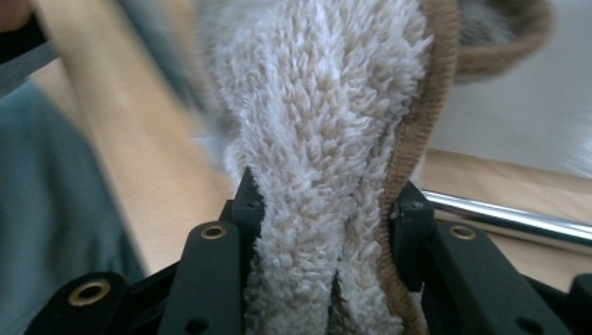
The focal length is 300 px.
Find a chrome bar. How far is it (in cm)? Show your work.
Position in the image: (525, 225)
Endpoints: (504, 234), (510, 208)
Size in the image = √((510 - 504)² + (234 - 208)²) = 27 px
Actual size ≈ 1.0 cm
Distance = focal length × actual size / size in the image = 300 × 1.0 / 27 = 11.1 cm
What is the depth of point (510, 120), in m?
0.133
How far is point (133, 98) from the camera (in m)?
0.161
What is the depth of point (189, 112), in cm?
15.2
